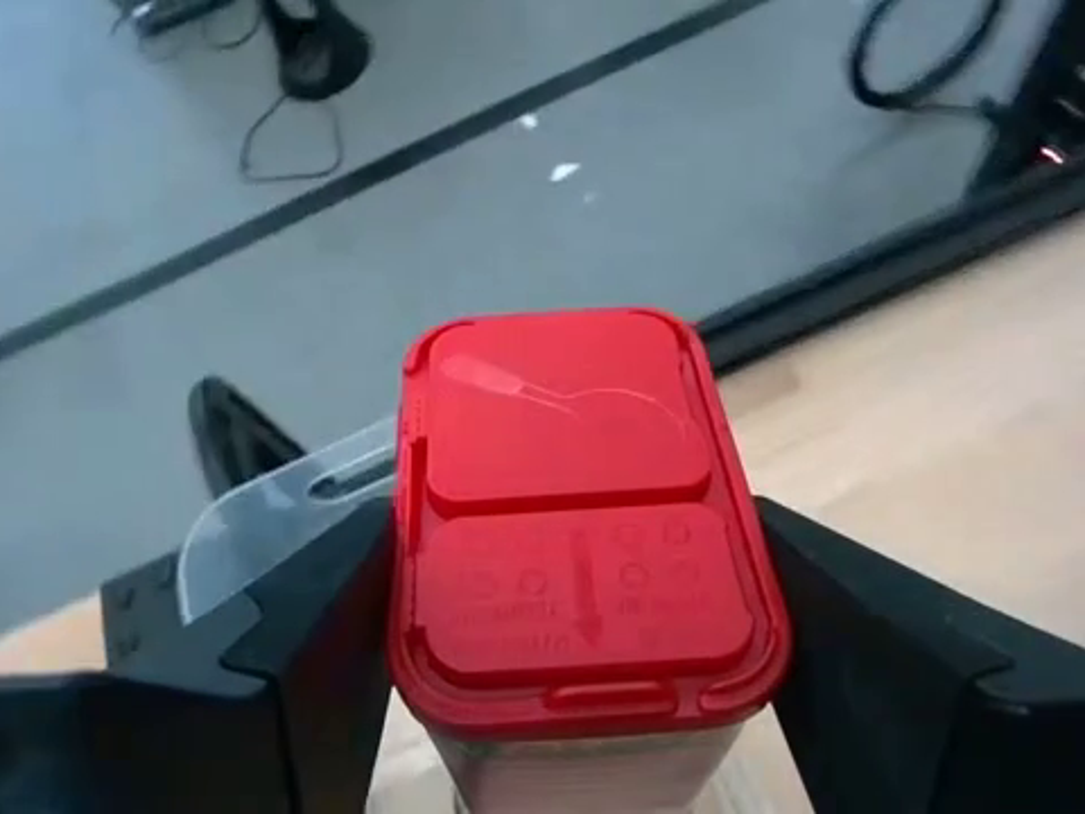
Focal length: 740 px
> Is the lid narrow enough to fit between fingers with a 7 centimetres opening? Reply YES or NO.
YES
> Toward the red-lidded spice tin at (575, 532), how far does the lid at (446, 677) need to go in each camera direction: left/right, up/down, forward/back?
Right 1.5 centimetres / up 1.4 centimetres / forward 0.8 centimetres
